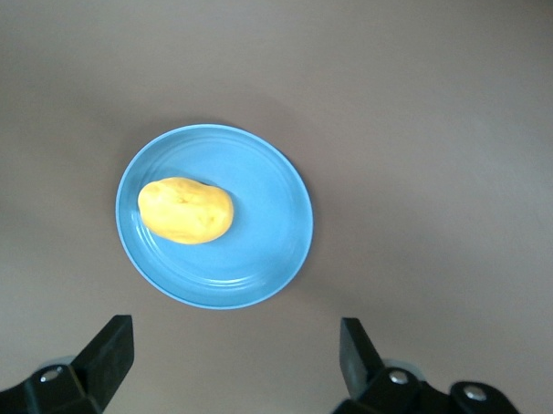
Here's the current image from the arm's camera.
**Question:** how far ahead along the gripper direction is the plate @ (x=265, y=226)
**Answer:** Ignoring sideways offset, the plate is ahead of the fingertips along the tool axis by 0.203 meters.

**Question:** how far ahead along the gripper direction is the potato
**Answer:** Ignoring sideways offset, the potato is ahead of the fingertips along the tool axis by 0.160 meters.

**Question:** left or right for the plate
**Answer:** For alignment with the plate, the direction of travel is right.

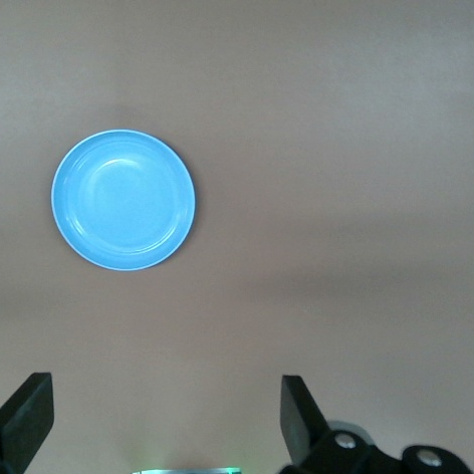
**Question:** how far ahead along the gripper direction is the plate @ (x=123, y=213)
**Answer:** Ignoring sideways offset, the plate is ahead of the fingertips along the tool axis by 0.406 meters.

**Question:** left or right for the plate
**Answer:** For alignment with the plate, the direction of travel is left.

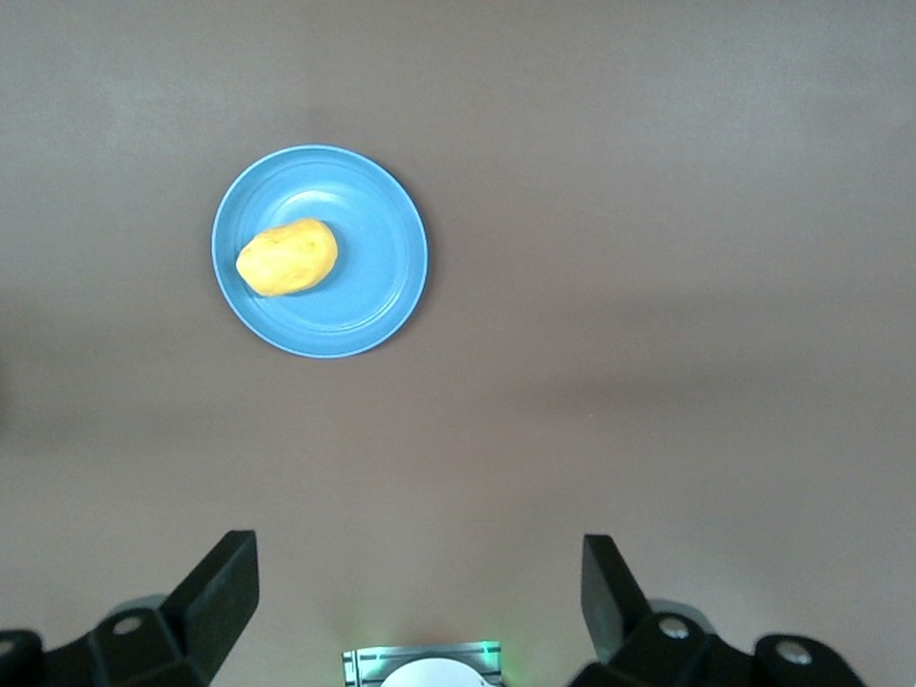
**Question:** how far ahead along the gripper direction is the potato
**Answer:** Ignoring sideways offset, the potato is ahead of the fingertips along the tool axis by 0.337 meters.

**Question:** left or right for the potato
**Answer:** For alignment with the potato, the direction of travel is left.

